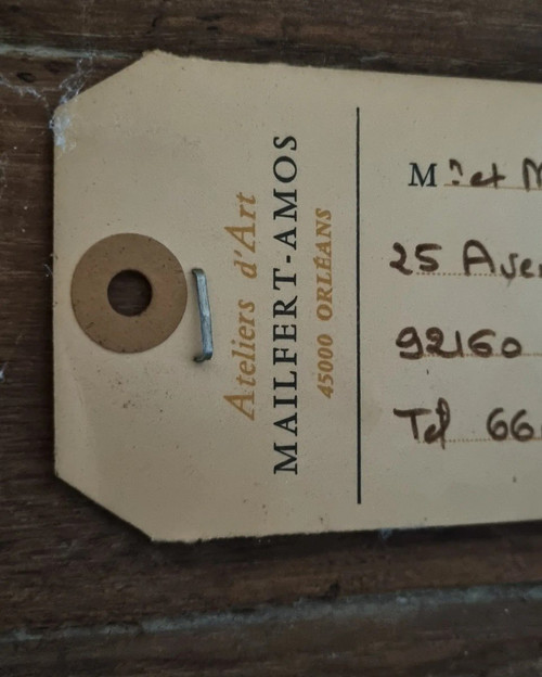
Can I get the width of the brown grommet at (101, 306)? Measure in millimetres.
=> Somewhere near 16 mm.
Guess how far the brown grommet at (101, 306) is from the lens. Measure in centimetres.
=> It's 15.3 cm away.
